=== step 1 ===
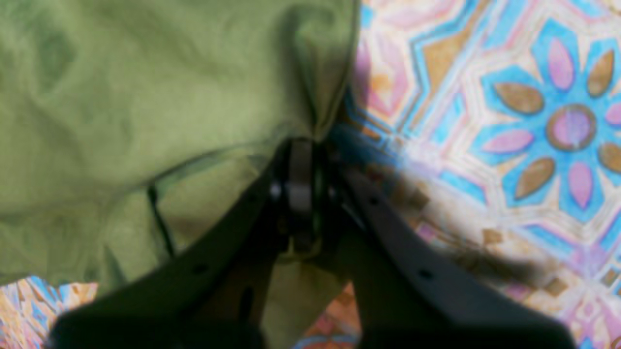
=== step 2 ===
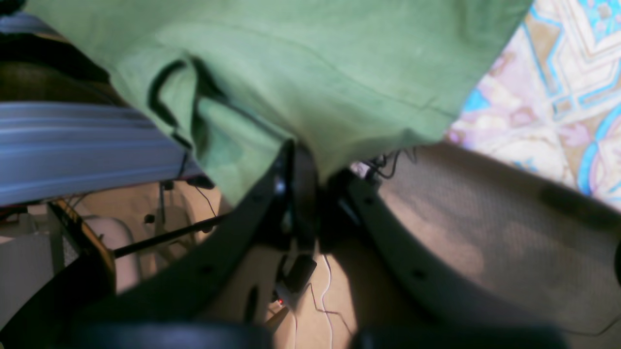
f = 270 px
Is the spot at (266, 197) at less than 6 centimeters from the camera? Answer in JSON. {"value": false}
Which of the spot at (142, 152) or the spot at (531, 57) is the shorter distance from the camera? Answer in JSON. {"value": "spot at (531, 57)"}
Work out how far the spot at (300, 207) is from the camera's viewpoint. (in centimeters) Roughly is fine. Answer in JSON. {"value_cm": 9}
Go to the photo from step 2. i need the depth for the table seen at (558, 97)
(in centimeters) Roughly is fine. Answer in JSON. {"value_cm": 14}
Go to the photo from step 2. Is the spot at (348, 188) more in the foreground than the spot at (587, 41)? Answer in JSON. {"value": true}
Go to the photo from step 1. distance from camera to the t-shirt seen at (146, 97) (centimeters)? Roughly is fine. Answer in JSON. {"value_cm": 13}
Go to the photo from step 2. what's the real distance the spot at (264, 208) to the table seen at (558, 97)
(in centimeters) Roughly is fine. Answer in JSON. {"value_cm": 16}
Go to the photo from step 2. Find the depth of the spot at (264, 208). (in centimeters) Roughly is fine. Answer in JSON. {"value_cm": 8}
